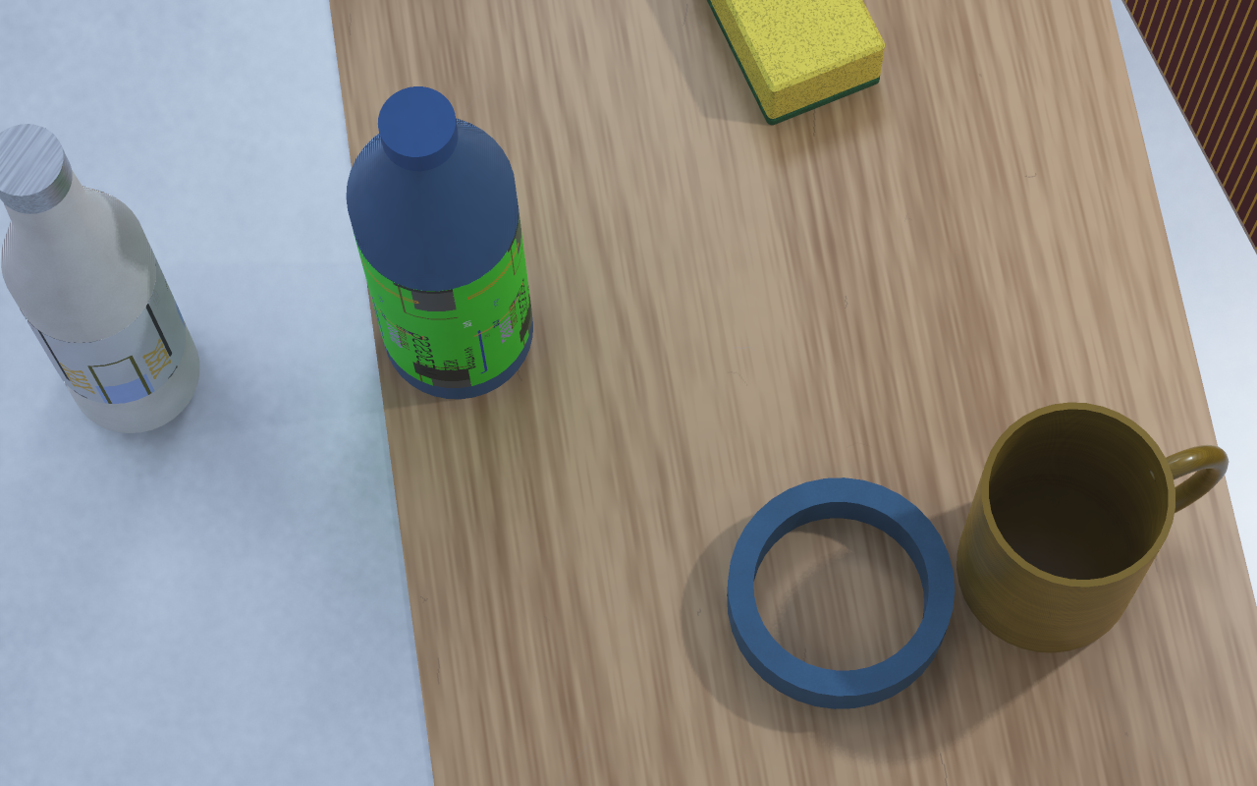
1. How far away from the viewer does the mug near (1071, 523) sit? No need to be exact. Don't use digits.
One hundred twenty-three centimetres.
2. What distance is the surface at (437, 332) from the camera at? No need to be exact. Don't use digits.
One hundred eighteen centimetres.
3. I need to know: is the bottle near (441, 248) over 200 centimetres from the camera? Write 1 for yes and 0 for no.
0
